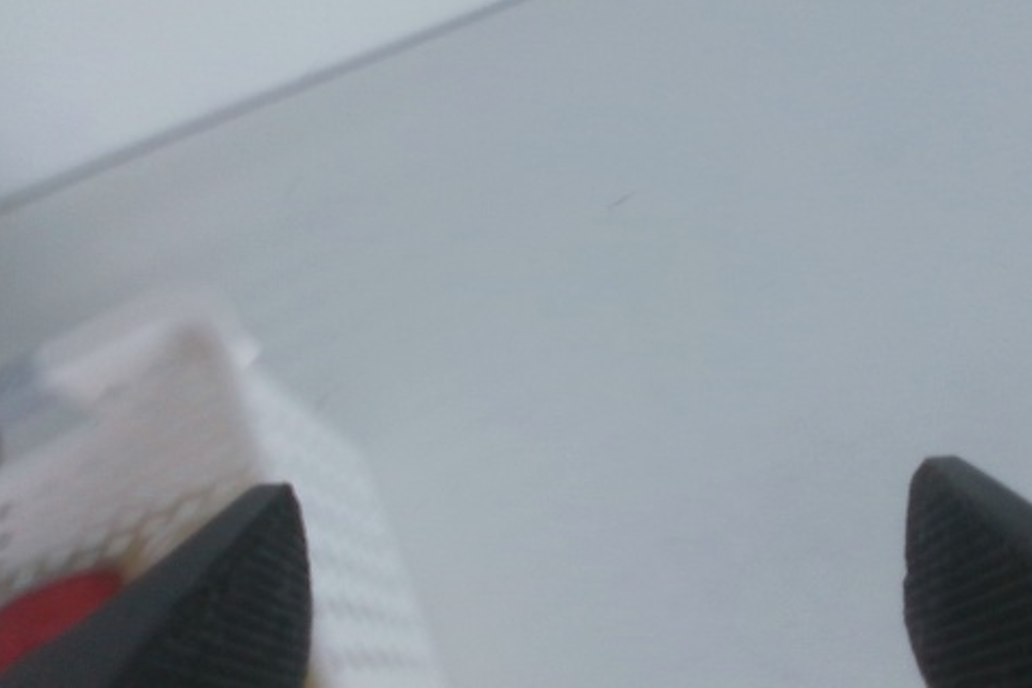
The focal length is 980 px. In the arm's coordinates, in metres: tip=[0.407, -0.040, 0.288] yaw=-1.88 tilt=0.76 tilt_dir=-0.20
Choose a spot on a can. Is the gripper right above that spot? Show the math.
Can: pixel (38, 619)
Going straight down, the gripper lands at: (678, 649)
Error right in the picture ≈ -0.231 m
Error up in the picture ≈ 0.016 m
Picture right, in the arm's axes = (cos(yaw), sin(yaw)) = (cos(-1.88), sin(-1.88)) = (-0.304, -0.953)
Picture up, in the arm's axes = (-sin(yaw), cos(yaw)) = (0.953, -0.304)
Move = error right * picture right + error up * picture up = -0.231 * (-0.304, -0.953) + 0.016 * (0.953, -0.304) = (0.085, 0.215) m
New position = tip + move = (0.407, -0.040) + (0.085, 0.215) = (0.492, 0.175) m
Distance to move = sqrt(0.085^2 + 0.215^2) = 0.231 m
Lined up (within 0.02 m)? 0.231 >= 0.02, so no
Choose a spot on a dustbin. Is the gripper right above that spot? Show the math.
Dustbin: pixel (127, 447)
Going straight down, the gripper lands at: (678, 649)
Error right in the picture ≈ -0.171 m
Error up in the picture ≈ 0.063 m
Picture right, in the arm's axes = (cos(yaw), sin(yaw)) = (cos(-1.88), sin(-1.88)) = (-0.304, -0.953)
Picture up, in the arm's axes = (-sin(yaw), cos(yaw)) = (0.953, -0.304)
Move = error right * picture right + error up * picture up = -0.171 * (-0.304, -0.953) + 0.063 * (0.953, -0.304) = (0.112, 0.144) m
New position = tip + move = (0.407, -0.040) + (0.112, 0.144) = (0.519, 0.104) m
Distance to move = sqrt(0.112^2 + 0.144^2) = 0.182 m
Lined up (within 0.02 m)? 0.182 >= 0.02, so no
